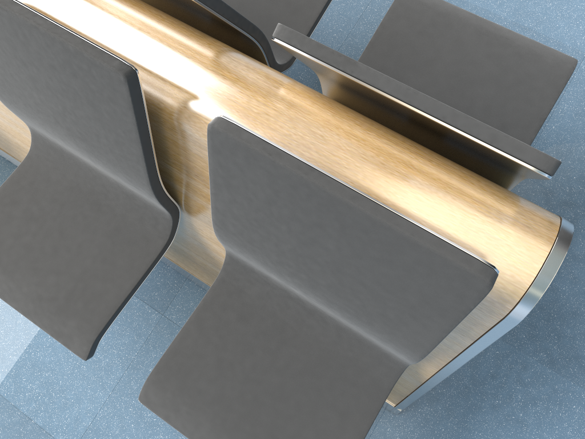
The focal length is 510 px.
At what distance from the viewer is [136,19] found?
0.99m

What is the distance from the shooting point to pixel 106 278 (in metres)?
1.27

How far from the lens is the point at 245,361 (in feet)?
3.90

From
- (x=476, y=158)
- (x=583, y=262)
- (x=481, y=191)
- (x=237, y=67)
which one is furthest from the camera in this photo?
(x=583, y=262)

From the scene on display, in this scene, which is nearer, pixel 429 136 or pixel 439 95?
pixel 429 136

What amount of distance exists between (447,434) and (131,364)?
38.6 inches

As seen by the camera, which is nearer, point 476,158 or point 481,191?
point 481,191

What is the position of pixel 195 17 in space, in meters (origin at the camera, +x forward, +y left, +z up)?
(1.25, 0.24, 0.50)

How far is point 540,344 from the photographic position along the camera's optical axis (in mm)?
1492

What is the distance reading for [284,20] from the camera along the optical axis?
55.7 inches

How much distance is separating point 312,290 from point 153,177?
1.34 ft

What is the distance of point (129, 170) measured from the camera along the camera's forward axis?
1.08 m

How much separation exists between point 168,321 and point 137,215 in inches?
18.3

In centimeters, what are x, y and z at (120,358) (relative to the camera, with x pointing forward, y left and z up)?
(162, 55, -44)

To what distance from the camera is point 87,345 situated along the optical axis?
1.23 meters

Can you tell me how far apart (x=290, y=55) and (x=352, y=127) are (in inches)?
23.1

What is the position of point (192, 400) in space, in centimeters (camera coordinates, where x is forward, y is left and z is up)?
(116, 23, -42)

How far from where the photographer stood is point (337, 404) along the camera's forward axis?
1146mm

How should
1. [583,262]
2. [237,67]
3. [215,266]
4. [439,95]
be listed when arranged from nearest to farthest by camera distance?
[237,67], [439,95], [215,266], [583,262]

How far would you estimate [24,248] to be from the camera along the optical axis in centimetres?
131

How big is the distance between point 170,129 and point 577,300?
1276mm

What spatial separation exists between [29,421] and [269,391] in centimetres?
93
